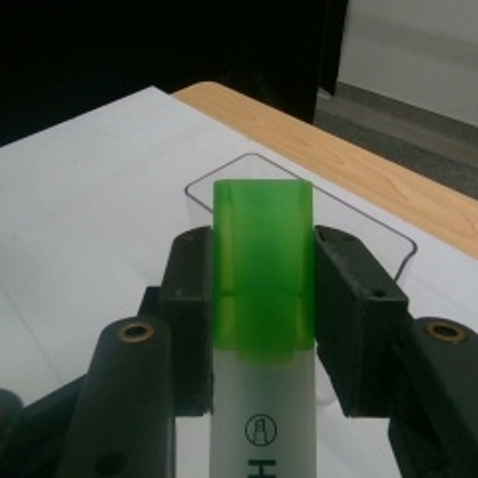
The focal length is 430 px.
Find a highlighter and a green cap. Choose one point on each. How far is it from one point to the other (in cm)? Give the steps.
Highlighter: pixel (263, 343), depth: about 8.4 cm
Green cap: pixel (261, 206), depth: about 8.7 cm
Gap in the image plane: about 2.7 cm
Depth gap = 8.7 - 8.4 = 0.3 cm
Straight-line distance = sqrt(gap in the image plane^2 + depth gap^2) = sqrt(2.7^2 + 0.3^2) = 2.7 cm
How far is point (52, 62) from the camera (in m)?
1.005
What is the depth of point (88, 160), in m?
0.484
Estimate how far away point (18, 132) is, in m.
1.019
